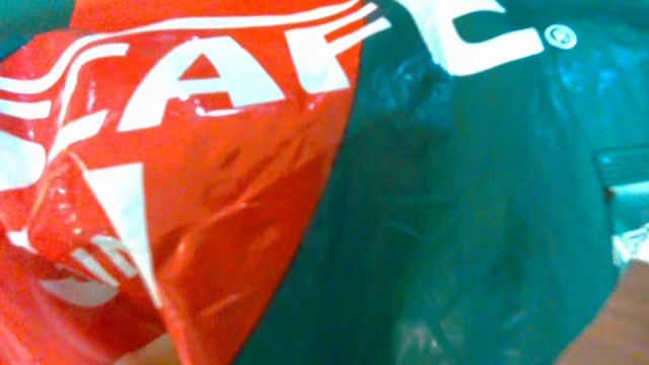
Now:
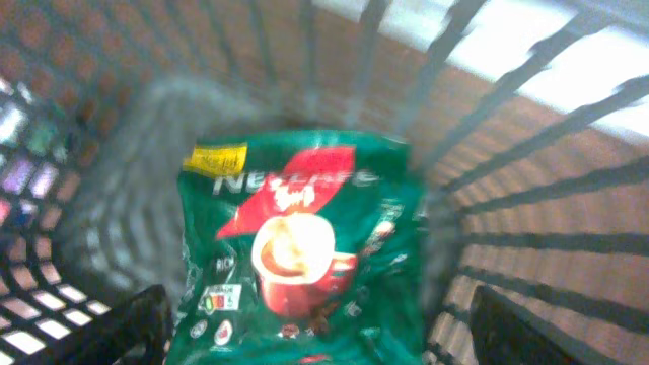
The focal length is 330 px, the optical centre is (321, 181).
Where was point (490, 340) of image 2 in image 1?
on the gripper
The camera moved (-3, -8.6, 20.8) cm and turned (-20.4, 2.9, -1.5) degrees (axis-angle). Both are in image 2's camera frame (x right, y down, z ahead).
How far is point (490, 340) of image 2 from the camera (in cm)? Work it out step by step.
Same point in image 1: it moves with the camera, so can't triangulate
Estimated depth ~ 8.4 cm
